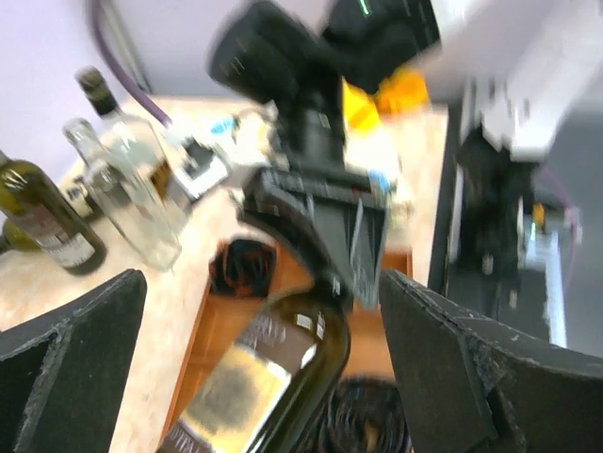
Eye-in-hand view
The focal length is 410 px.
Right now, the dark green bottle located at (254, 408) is 12.8 centimetres from the gripper tips.
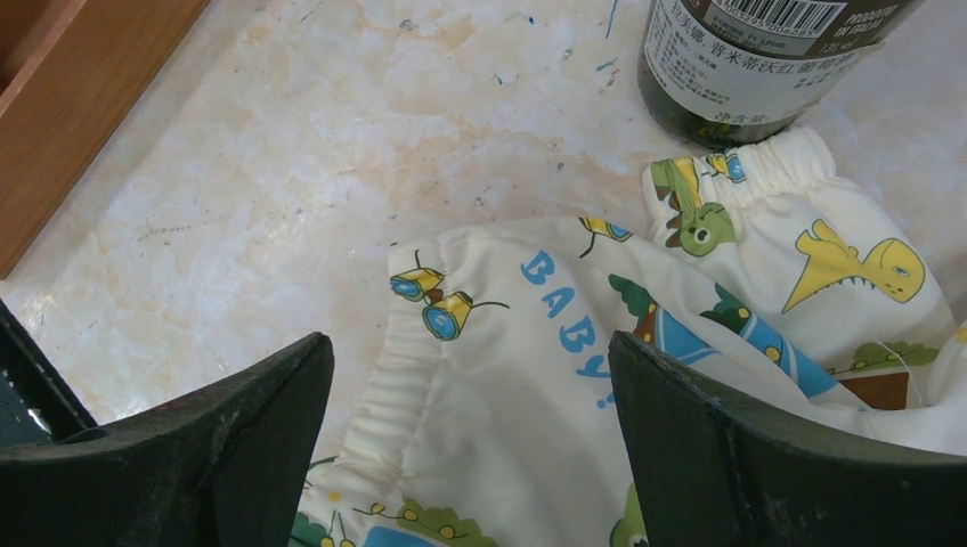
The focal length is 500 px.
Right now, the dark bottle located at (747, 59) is 11.9 centimetres from the gripper tips.
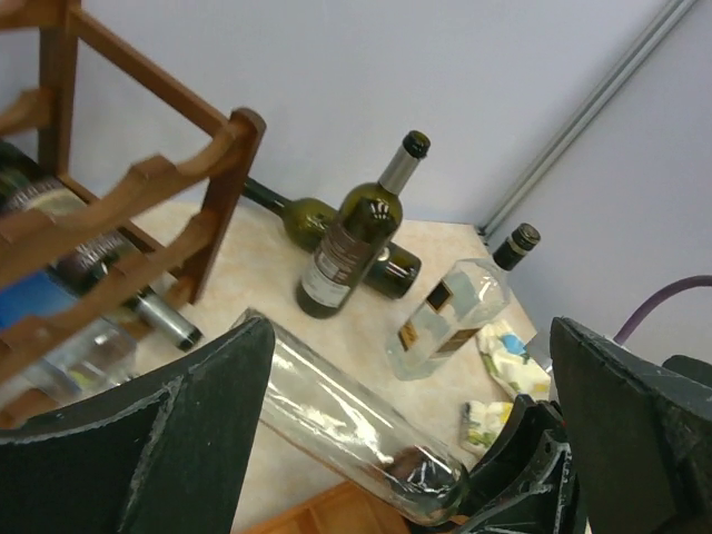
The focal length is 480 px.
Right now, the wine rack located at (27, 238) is 24.1 centimetres from the gripper tips.
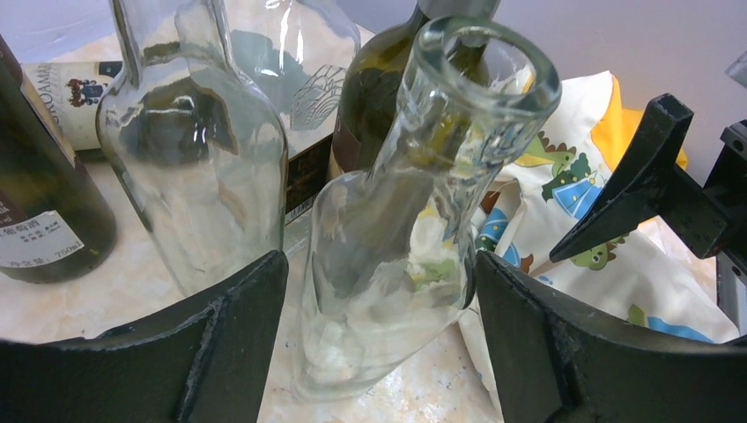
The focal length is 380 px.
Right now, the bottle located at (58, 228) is 20.9 centimetres from the gripper tips.
